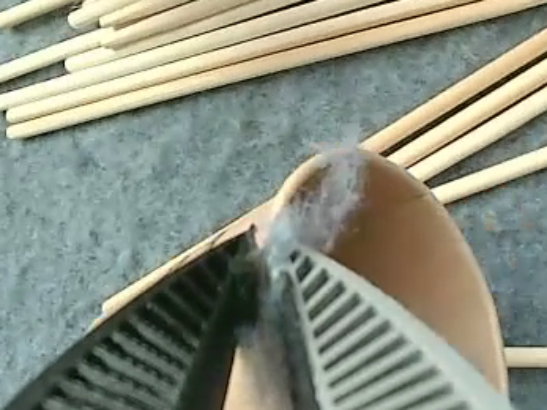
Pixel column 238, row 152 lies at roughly 0.23 m from the camera.
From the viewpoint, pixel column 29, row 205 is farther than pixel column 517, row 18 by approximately 0.06 m.
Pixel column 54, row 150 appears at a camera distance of 0.25 m.
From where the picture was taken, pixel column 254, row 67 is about 0.22 m away.
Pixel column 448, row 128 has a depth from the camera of 0.21 m.
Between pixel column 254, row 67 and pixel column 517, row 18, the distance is 0.08 m.
